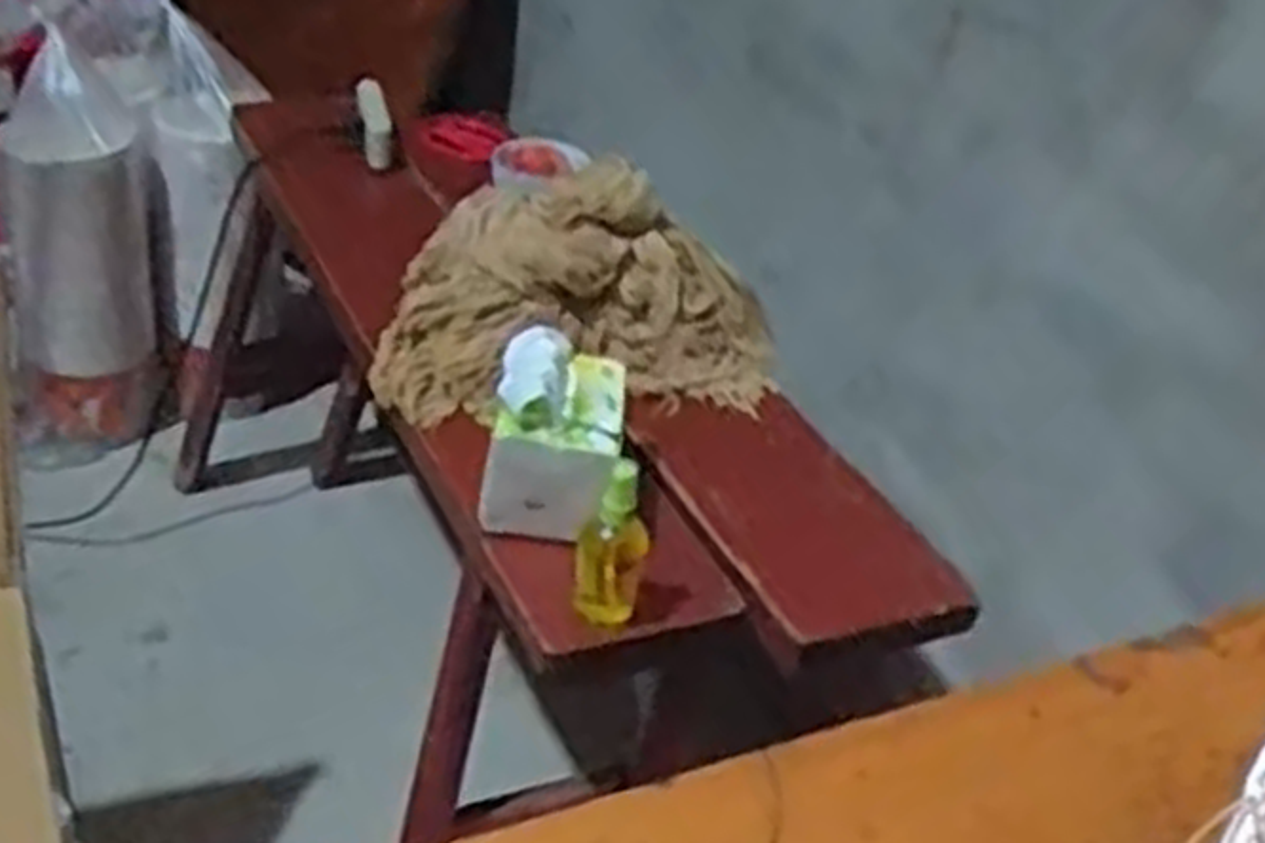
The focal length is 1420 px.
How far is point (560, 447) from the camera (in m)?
1.016
